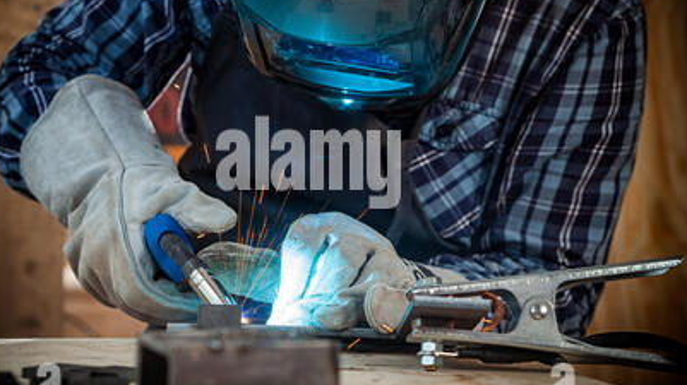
Ignore everything else; how wide is the leather welding glove at (x=113, y=195)?
=> 0.14 metres
I want to know how far the blue torch grip is from the camera.
=> 1.22 metres
Looking at the blue torch grip, how wide is it?
=> 0.04 metres
What's the welding torch's width?
=> 0.03 metres
Order the welding torch and the black metal block at (x=237, y=373) by distance to the camera: which is closest?
=> the black metal block
